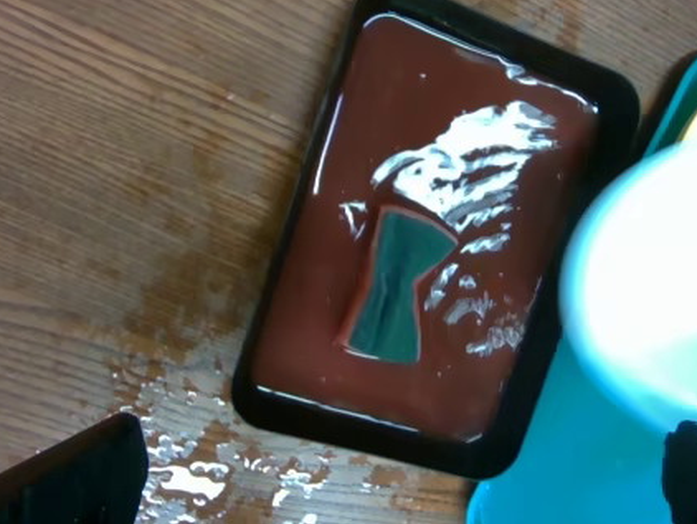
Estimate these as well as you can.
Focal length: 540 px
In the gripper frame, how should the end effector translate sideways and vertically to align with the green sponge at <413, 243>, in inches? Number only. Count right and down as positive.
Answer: (+0.1, +3.0)
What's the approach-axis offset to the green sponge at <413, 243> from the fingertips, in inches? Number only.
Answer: 9.8
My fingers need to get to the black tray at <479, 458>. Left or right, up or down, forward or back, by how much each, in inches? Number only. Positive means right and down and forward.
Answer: (+2.0, +8.7, +8.0)
